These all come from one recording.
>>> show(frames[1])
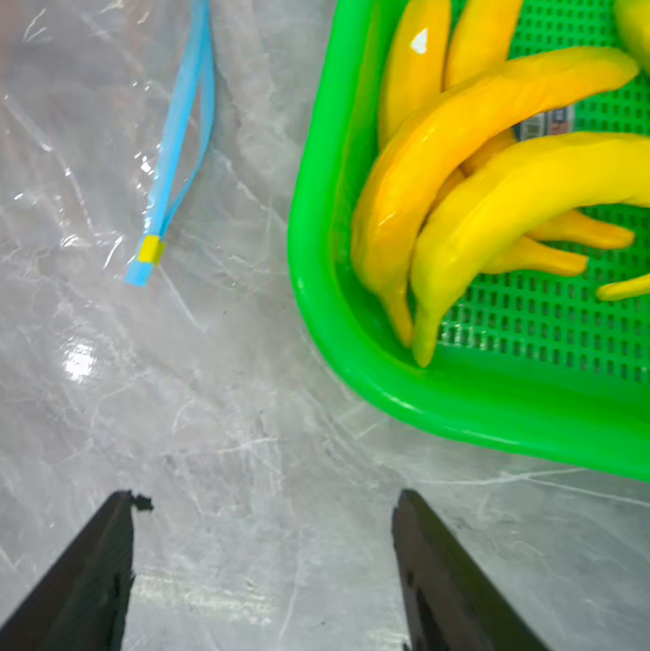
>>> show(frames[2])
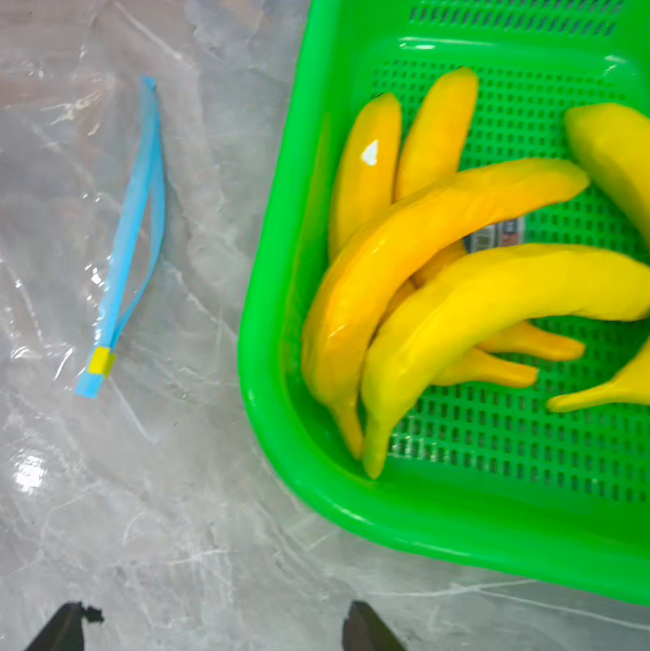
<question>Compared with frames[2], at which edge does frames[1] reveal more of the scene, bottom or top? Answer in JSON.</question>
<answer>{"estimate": "bottom"}</answer>
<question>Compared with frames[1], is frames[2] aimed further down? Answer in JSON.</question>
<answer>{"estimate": "no"}</answer>
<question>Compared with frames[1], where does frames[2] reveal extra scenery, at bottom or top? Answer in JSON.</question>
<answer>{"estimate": "top"}</answer>
